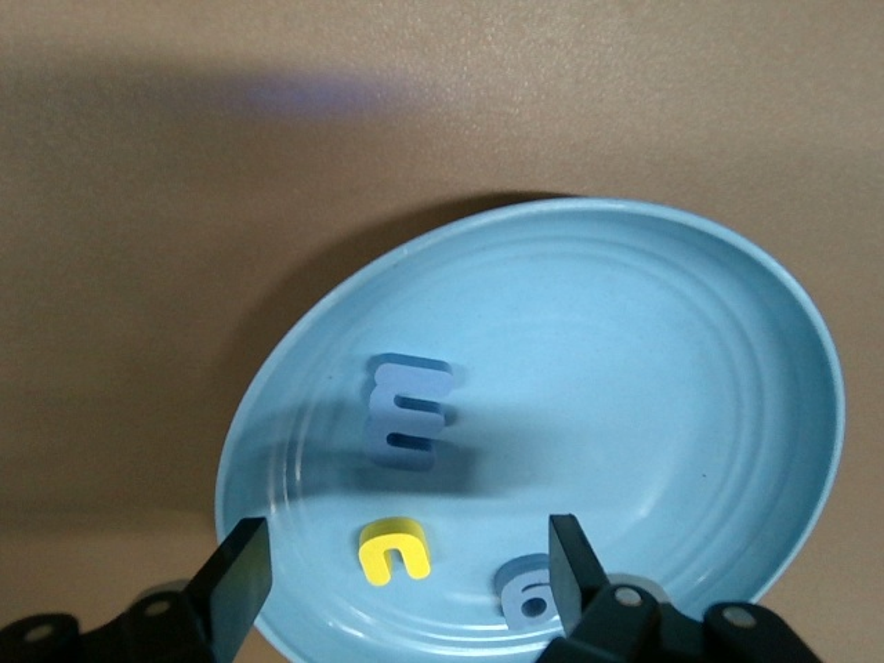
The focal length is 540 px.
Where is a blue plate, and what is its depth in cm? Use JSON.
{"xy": [718, 347], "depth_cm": 17.5}
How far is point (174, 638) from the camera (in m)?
0.096
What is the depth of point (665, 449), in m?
0.191
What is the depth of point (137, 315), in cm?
15.0
